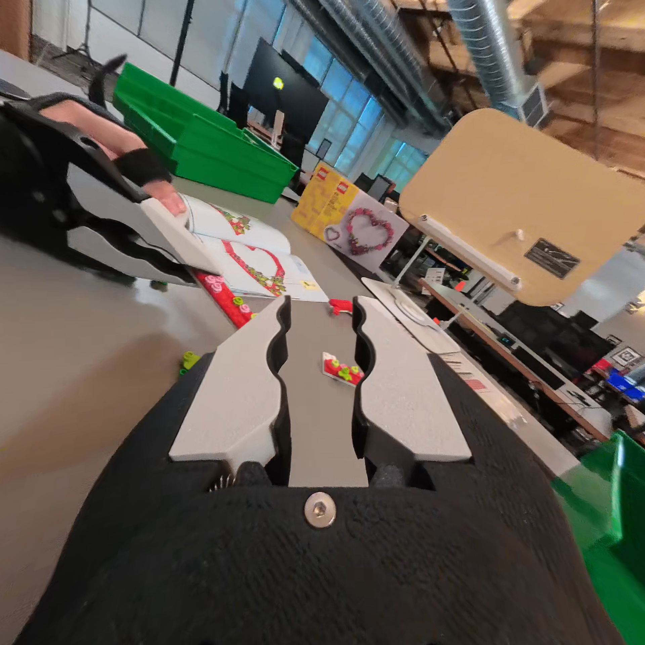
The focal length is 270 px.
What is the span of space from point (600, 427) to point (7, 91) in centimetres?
208.3

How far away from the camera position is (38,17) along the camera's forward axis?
11.973 ft

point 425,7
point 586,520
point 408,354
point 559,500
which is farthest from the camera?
point 425,7

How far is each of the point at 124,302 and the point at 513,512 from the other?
250mm

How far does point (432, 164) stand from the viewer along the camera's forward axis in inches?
20.52

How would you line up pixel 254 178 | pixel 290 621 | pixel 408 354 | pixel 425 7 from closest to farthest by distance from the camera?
pixel 290 621
pixel 408 354
pixel 254 178
pixel 425 7

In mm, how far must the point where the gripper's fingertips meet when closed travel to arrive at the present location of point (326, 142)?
5235

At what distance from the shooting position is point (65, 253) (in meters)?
0.20

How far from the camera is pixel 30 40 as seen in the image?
192.9 centimetres

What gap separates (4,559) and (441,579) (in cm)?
14.7

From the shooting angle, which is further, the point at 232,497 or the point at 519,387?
the point at 519,387

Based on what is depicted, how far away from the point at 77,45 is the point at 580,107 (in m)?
7.24

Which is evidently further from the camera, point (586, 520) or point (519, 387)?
point (519, 387)

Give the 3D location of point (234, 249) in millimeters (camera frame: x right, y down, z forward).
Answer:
(-116, -96, 359)

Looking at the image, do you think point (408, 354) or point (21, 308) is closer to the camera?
point (408, 354)

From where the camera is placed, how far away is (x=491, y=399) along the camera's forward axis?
0.46 meters

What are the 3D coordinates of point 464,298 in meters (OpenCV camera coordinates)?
(1.137, -0.192, 2.162)

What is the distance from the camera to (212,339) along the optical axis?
22.6 centimetres

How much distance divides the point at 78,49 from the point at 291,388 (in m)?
6.57

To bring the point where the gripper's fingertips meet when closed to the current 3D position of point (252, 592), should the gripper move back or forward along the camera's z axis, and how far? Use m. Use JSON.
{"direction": "back", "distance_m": 0.112}

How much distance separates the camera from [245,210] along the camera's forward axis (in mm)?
526

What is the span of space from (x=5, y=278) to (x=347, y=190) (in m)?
0.57

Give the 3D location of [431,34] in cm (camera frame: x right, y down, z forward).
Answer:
(184.1, -485.9, 457.0)

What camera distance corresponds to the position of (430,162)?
52.3cm

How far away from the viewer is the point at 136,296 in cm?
21.8

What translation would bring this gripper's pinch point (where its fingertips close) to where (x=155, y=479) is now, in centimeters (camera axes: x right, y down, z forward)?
(-3.6, 4.8, -9.5)

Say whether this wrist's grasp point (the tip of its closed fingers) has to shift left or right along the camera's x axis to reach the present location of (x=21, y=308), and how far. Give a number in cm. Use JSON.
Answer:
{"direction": "left", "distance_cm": 18.1}
